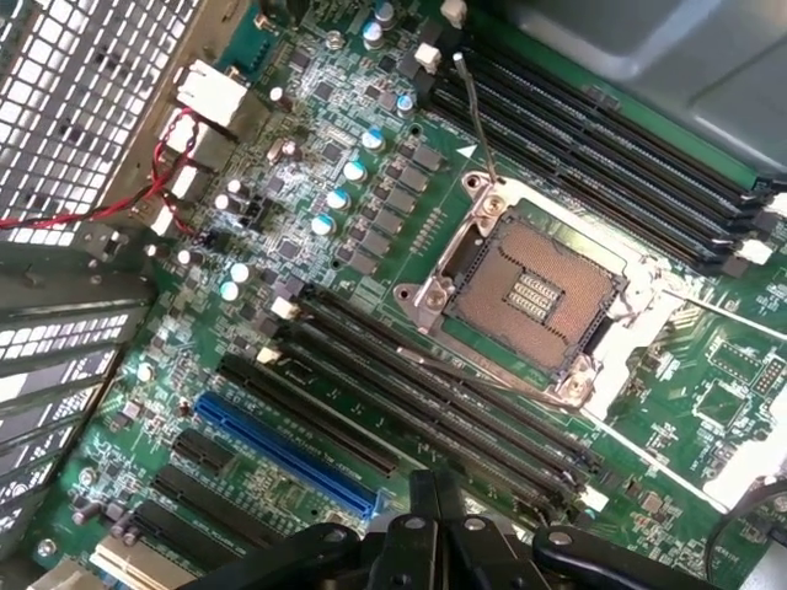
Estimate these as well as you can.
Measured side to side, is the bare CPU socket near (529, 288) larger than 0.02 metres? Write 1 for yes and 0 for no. 1
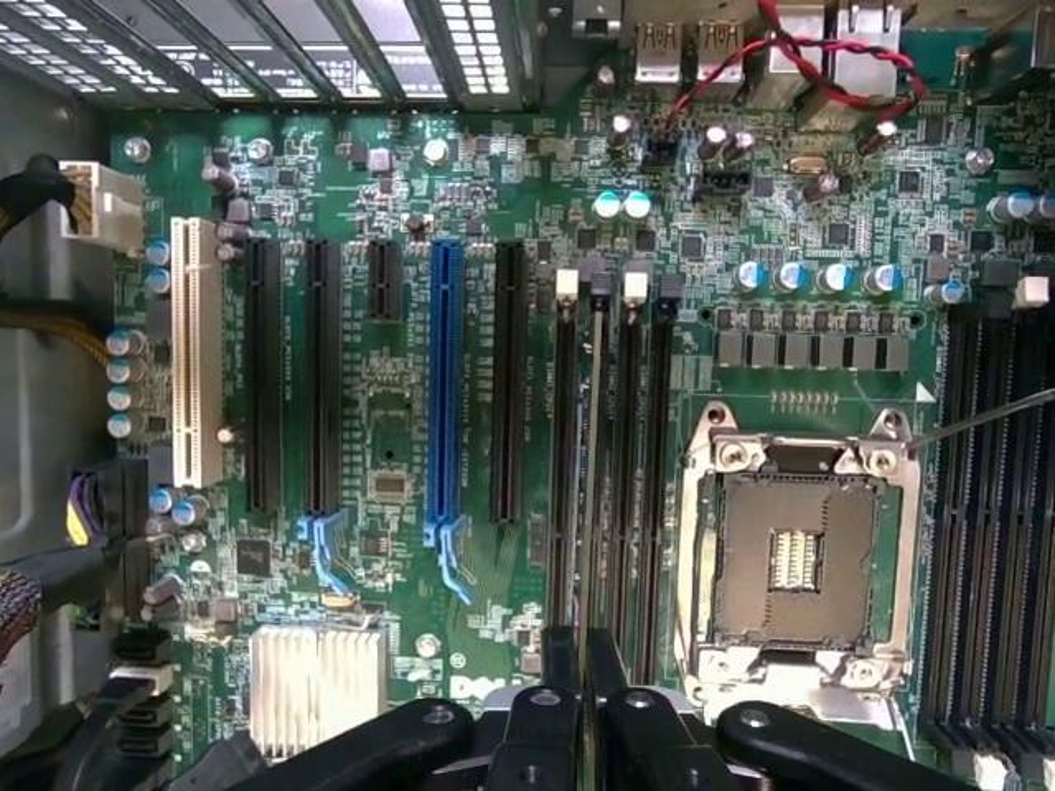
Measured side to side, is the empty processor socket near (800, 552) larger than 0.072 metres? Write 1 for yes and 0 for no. 0
